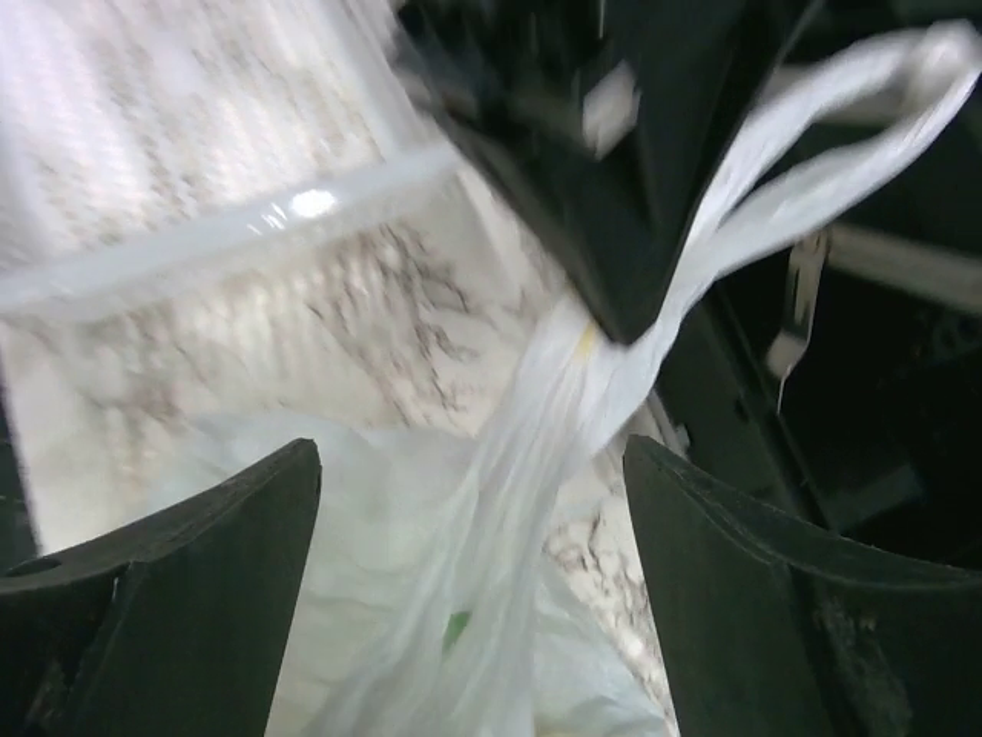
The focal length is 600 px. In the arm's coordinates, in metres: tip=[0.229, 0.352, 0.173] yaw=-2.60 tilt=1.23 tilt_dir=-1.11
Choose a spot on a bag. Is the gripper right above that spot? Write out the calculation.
Bag: at (401, 544)
Spot straight below the gripper: (411, 519)
Error right in the picture ≈ -0.004 m
Error up in the picture ≈ -0.011 m
Picture right, in the arm's axes = (cos(yaw), sin(yaw)) = (cos(-2.60), sin(-2.60)) = (-0.857, -0.516)
Picture up, in the arm's axes = (-sin(yaw), cos(yaw)) = (0.516, -0.857)
Move = error right × picture right + error up × picture up = -0.004 × (-0.857, -0.516) + (-0.011) × (0.516, -0.857) = (-0.002, 0.011) m
New position = tip + move = (0.229, 0.352) + (-0.002, 0.011) = (0.227, 0.363) m
Length of the move = √((-0.002)² + 0.011²) = 0.011 m
Lined up (within 0.02 m)? 0.011 < 0.02, so yes
